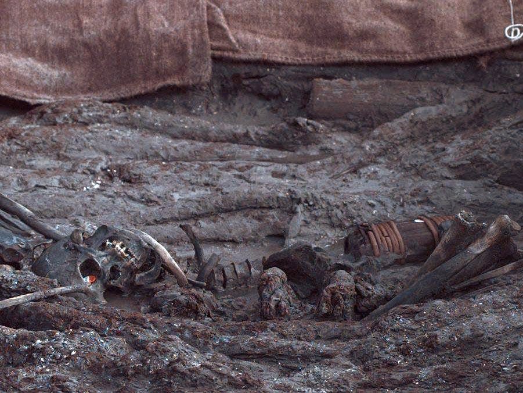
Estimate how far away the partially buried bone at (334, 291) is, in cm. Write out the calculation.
Edge pixels: (338, 269), (338, 320)
Real span ~ 20.4 cm
Span in the image = 320 - 269 = 51 px
Focal length ~ 760 px
Depth = focal length * real span / span in the image = 760 * 20.4 / 51 = 304.0 cm
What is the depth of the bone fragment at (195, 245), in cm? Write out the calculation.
Edge pixels: (184, 223), (203, 265)
Real span ~ 22.6 cm
Span in the image = sqrt((203 - 184)**2 + (265 - 223)**2) = 46 px
Depth = focal length * real span / span in the image = 760 * 22.6 / 46 = 373.4 cm
